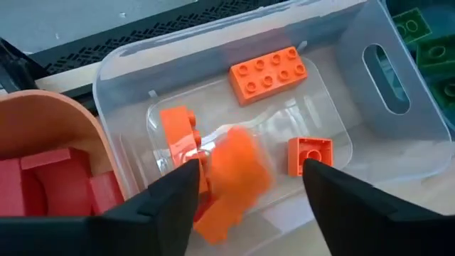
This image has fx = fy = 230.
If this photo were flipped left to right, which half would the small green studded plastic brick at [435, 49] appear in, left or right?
Left
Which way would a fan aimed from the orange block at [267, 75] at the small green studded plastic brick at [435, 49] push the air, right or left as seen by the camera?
Right
